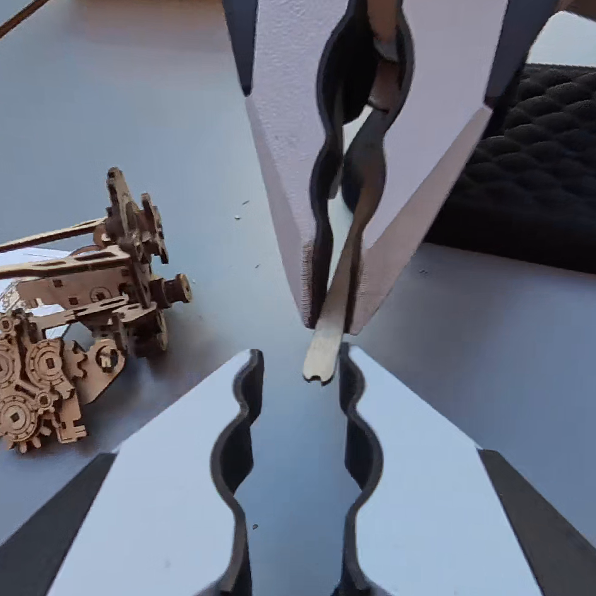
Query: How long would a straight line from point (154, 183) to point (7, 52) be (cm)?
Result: 27.4 centimeters
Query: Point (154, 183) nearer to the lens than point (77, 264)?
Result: No
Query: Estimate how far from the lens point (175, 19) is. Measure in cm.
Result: 47.3 centimeters
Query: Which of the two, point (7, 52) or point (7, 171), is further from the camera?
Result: Point (7, 52)
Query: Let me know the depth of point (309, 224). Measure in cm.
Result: 14.1 centimeters
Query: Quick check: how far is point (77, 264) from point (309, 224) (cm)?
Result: 10.7 centimeters
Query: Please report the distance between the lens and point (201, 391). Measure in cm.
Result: 11.0 centimeters
